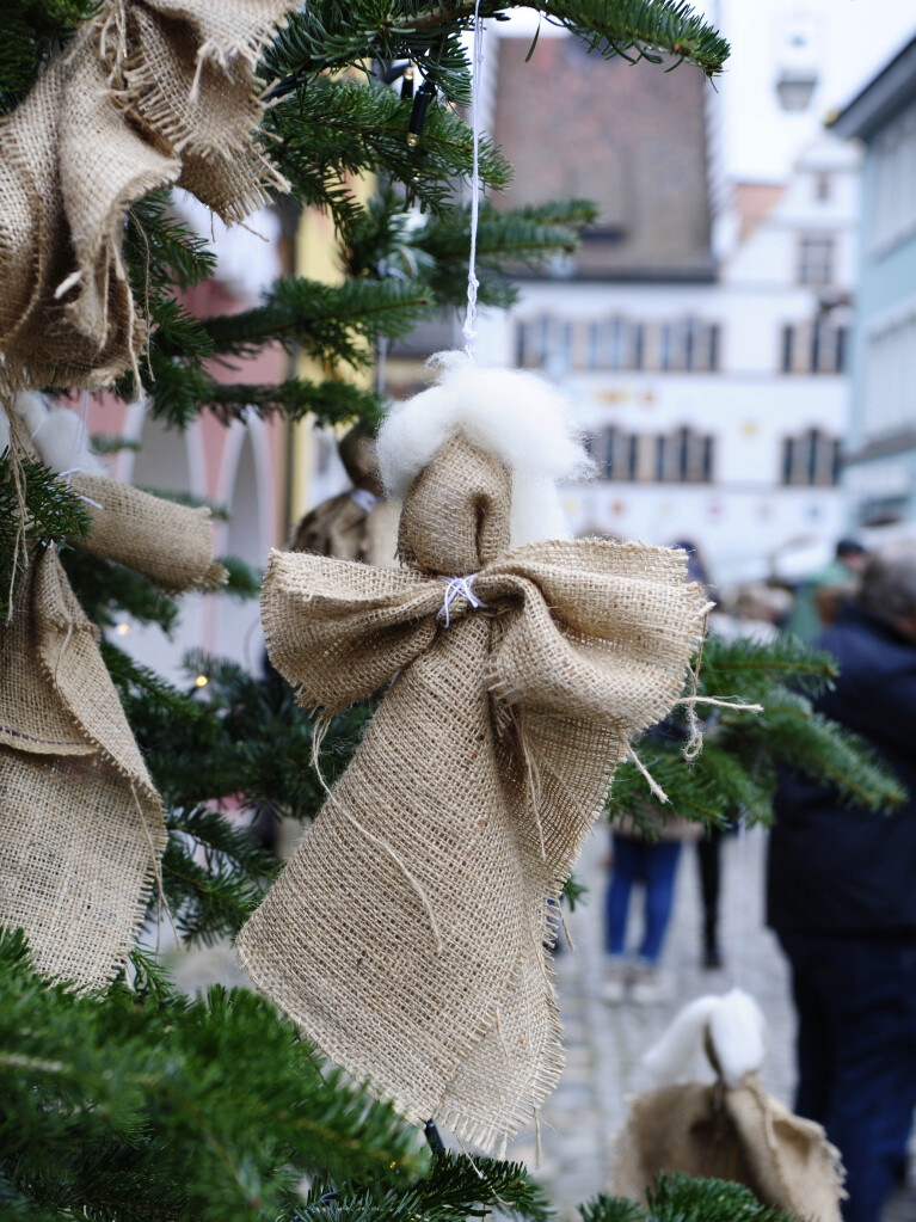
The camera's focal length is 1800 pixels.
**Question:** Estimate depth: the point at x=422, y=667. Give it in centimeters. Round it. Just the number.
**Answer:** 47

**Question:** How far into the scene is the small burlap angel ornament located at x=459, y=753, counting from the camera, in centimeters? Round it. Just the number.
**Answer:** 47

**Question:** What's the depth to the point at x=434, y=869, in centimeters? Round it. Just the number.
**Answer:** 46

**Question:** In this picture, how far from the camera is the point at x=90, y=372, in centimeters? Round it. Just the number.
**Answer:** 45

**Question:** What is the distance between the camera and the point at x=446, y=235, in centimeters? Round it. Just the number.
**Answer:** 60

